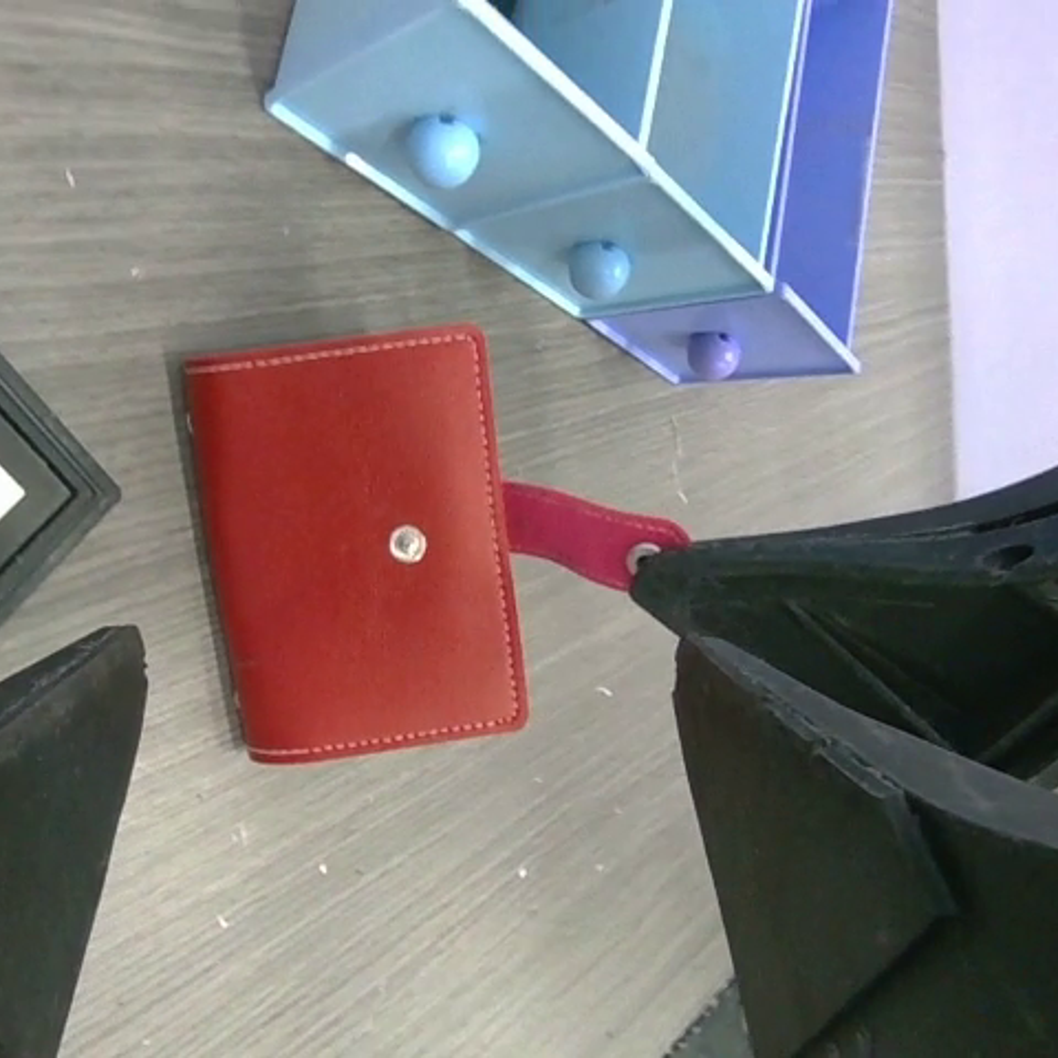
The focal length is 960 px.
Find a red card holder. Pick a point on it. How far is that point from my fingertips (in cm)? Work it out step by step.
Where the fingertips would meet: pixel (402, 649), depth ≈ 14.9 cm
Red card holder: pixel (342, 428), depth ≈ 23.5 cm
Ahead = object depth − fingertip depth = 23.5 − 14.9 = 8.6 cm
Right of the fingertips ≈ -1.7 cm
Down from the fingertips ≈ -4.4 cm
Total distance = √(ahead² + right² + down²) = √(8.6² + (-1.7)² + (-4.4)²) = 9.8 cm
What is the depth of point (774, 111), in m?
0.312
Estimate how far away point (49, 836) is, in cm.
11.1
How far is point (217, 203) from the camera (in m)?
0.245
